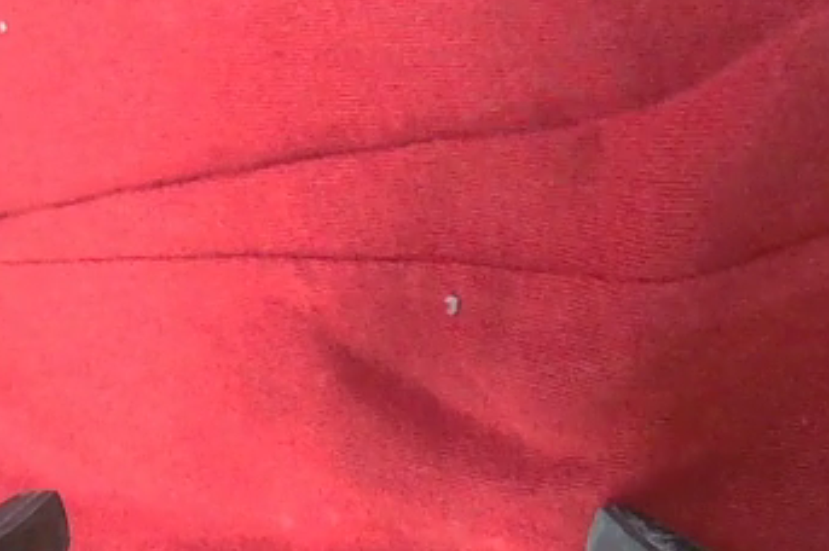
Estimate depth: the red cloth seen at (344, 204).
[A] 7 cm
[B] 16 cm
[C] 3 cm
B

